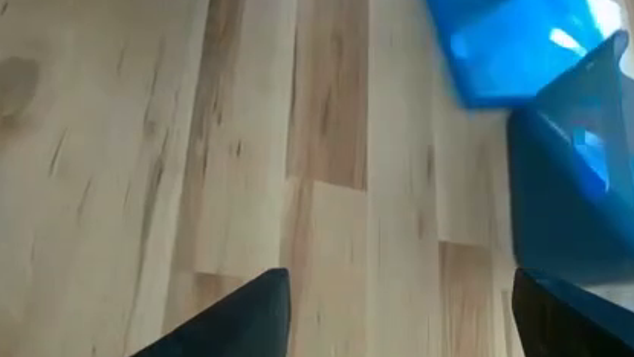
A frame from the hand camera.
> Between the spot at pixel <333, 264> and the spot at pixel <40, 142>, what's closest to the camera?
the spot at pixel <40, 142>
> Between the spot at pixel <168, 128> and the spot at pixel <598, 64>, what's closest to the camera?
the spot at pixel <168, 128>
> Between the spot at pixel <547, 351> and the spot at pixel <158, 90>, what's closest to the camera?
the spot at pixel <547, 351>
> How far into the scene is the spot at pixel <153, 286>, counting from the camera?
approximately 18.9 centimetres
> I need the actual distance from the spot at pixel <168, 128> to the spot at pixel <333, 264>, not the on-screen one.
approximately 9.2 centimetres
